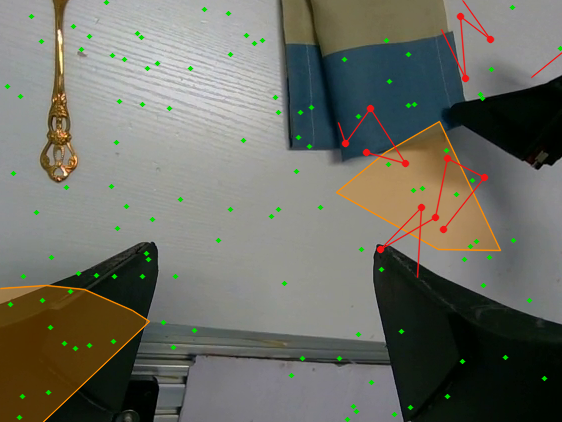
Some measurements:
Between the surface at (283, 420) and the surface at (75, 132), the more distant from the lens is the surface at (283, 420).
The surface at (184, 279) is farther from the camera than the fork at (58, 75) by 5.5 cm.
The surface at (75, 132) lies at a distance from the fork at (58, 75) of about 4.4 cm.
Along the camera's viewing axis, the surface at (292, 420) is 40.5 cm out.
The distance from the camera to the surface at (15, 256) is 30.1 cm.
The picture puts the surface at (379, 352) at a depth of 44.0 cm.
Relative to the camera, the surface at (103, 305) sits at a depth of 10.5 cm.
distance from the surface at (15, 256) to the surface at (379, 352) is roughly 36.7 cm
